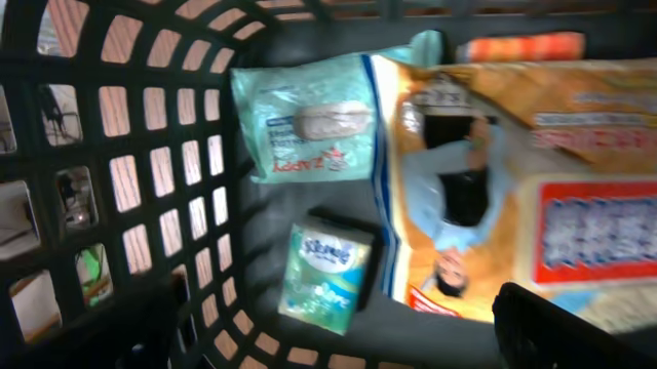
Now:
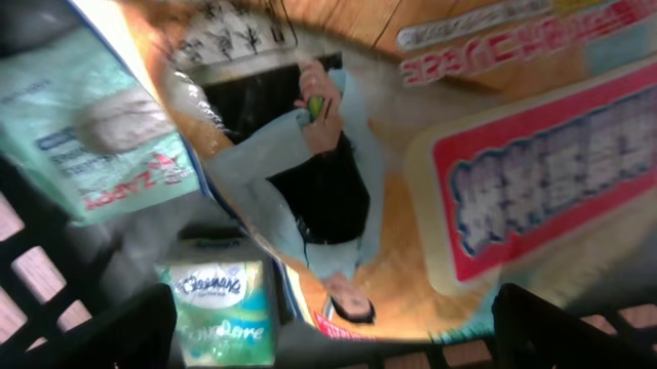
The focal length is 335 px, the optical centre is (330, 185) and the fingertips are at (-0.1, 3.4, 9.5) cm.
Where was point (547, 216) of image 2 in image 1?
[610, 261]
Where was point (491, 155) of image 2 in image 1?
[577, 203]
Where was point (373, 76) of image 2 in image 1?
[513, 134]
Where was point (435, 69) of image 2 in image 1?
[552, 140]
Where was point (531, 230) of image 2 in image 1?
[595, 266]
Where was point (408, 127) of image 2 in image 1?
[526, 169]
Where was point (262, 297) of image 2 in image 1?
[360, 274]
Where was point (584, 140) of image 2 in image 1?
[650, 216]
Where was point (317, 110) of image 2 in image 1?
[476, 144]
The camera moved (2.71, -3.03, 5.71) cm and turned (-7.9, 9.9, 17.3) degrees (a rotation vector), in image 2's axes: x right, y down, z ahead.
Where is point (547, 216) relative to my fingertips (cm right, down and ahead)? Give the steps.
Match in image 1: (610, 261)
Lens distortion: small
With the camera's turn undone = (610, 261) rotated by (7.9, -9.9, -17.3) degrees = (525, 141)
Disparity in y = 141 − 216 = -75 px
Pixels from centre = 141 − 185 = -44 px
Depth = (focal length × move down − pixels from centre × move ahead) ÷ disparity = (335 × (-3.03) − (-44) × 5.71) ÷ (-75) = (-1015.05 − (-251.24)) ÷ (-75) = -763.81 ÷ (-75) = 10.2 cm
Right of the camera = (x − centre x) × depth ÷ focal length = (547 − 330) × 10.2 ÷ 335 = 6.6 cm
Down from the camera = (y − centre y) × depth ÷ focal length = (216 − 185) × 10.2 ÷ 335 = 0.9 cm
From the fingertips = (right, down, depth) − fingertips = (6.6, 0.9, 10.2) − (-0.1, 3.4, 9.5) = (6.7, -2.5, 0.7) cm
Is that point where the fingertips would close? no
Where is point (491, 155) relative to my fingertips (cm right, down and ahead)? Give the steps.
Match in image 1: (577, 203)
Lens distortion: small
With the camera's turn undone = (577, 203) rotated by (7.9, -9.9, -17.3) degrees = (489, 98)
Disparity in y = 98 − 155 = -57 px
Pixels from centre = 98 − 185 = -87 px
Depth = (focal length × move down − pixels from centre × move ahead) ÷ disparity = (335 × (-3.03) − (-87) × 5.71) ÷ (-57) = (-1015.05 − (-496.77)) ÷ (-57) = -518.28 ÷ (-57) = 9.1 cm
Right of the camera = (x − centre x) × depth ÷ focal length = (491 − 330) × 9.1 ÷ 335 = 4.4 cm
Down from the camera = (y − centre y) × depth ÷ focal length = (155 − 185) × 9.1 ÷ 335 = -0.8 cm
From the fingertips = (right, down, depth) − fingertips = (4.4, -0.8, 9.1) − (-0.1, 3.4, 9.5) = (4.5, -4.2, -0.4) cm
Is that point where the fingertips would close? no
